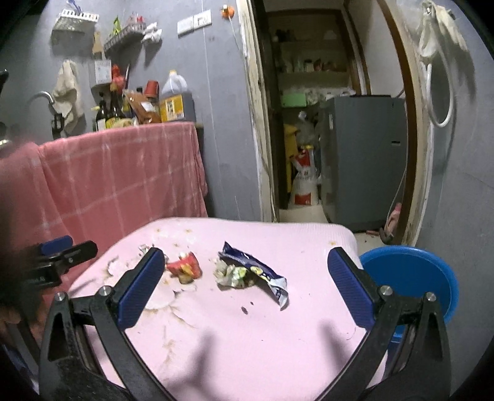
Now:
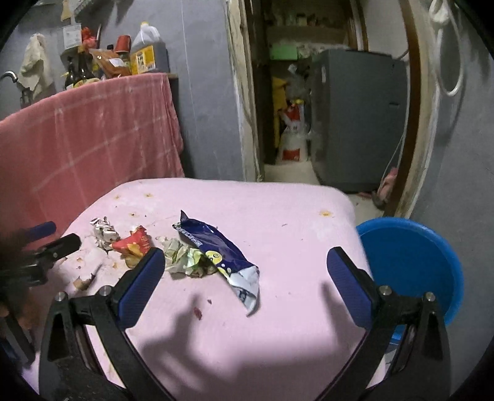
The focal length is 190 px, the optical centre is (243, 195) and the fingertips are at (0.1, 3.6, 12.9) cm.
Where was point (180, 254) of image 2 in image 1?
[229, 271]
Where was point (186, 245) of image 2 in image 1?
[231, 265]
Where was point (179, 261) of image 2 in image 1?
[227, 276]
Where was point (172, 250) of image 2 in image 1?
[223, 268]
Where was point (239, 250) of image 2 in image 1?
[270, 269]
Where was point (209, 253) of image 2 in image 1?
[253, 268]
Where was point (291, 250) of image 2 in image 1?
[308, 267]
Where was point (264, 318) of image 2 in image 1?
[293, 311]
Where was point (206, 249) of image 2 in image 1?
[249, 266]
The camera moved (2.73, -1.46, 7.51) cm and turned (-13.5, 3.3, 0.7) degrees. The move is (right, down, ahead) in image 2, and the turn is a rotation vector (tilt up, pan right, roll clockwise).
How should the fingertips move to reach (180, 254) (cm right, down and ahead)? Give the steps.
In image 1: (229, 271)
Lens distortion: too large to triangulate
Depth by eye ≈ 15.9 cm
Right of the camera ≈ -5.7 cm
Down from the camera ≈ 5.3 cm
Offset = (right, down, depth) - fingertips = (-5.7, 5.3, 15.9) - (0.1, 3.6, 12.9) = (-5.8, 1.7, 3.0) cm
Between the fingers? no
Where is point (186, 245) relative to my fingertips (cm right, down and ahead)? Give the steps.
In image 1: (231, 265)
Lens distortion: too large to triangulate
Depth by eye ≈ 17.7 cm
Right of the camera ≈ -5.7 cm
Down from the camera ≈ 4.9 cm
Offset = (right, down, depth) - fingertips = (-5.7, 4.9, 17.7) - (0.1, 3.6, 12.9) = (-5.8, 1.3, 4.8) cm
Between the fingers? no
